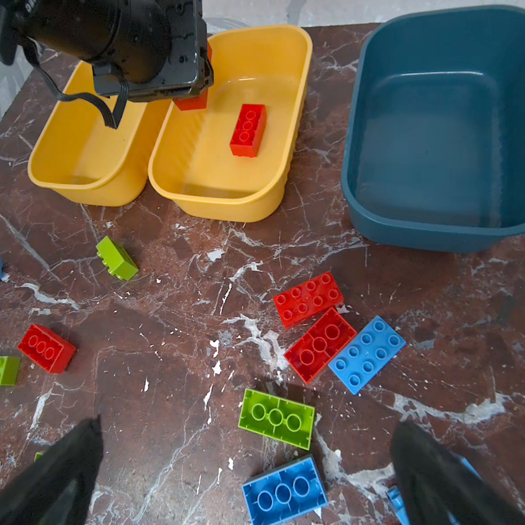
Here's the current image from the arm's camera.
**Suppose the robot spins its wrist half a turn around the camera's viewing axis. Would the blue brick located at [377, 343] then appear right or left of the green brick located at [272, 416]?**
Left

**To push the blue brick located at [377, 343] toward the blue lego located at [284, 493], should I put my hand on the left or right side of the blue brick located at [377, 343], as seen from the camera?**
Right

